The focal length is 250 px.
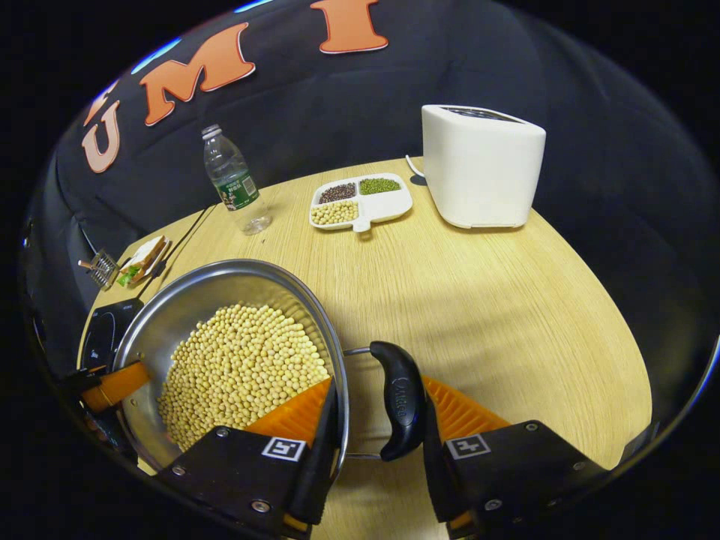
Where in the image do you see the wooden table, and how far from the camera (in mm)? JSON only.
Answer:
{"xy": [491, 300], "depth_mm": 190}

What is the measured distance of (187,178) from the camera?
49.1 centimetres

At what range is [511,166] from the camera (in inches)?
6.90

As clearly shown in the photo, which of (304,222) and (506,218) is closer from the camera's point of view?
(506,218)

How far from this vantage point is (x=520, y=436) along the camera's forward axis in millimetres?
50

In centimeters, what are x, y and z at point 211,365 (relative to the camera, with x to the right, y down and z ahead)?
(-14.2, 10.1, 17.9)

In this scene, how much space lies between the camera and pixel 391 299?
0.22 metres

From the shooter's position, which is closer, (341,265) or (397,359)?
(397,359)

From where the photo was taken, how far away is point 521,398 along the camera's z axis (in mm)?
121

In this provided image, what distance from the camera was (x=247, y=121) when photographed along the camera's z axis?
1.345 ft

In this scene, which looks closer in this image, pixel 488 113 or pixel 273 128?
pixel 488 113

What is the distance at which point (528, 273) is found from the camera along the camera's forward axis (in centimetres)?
19.9

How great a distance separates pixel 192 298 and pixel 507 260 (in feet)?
1.08

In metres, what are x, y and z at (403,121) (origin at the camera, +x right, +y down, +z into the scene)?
(0.093, -0.389, 0.449)

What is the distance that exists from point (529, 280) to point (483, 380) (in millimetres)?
122

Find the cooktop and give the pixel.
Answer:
(106, 331)

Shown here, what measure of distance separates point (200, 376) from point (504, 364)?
268 mm

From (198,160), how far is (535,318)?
0.74 metres

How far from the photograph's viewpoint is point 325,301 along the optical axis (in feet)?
0.76

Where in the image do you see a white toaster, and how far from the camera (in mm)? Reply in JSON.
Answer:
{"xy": [484, 165], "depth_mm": 185}
